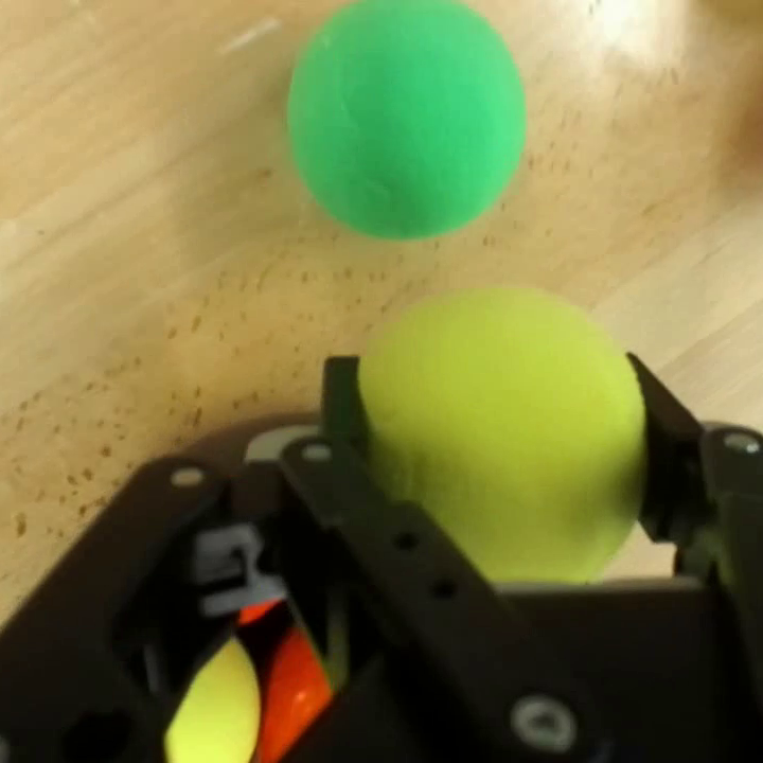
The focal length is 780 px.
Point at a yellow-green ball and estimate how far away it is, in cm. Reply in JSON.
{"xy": [496, 377], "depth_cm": 13.8}
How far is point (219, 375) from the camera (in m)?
0.240
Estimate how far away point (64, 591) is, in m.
0.092
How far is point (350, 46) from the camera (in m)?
0.168
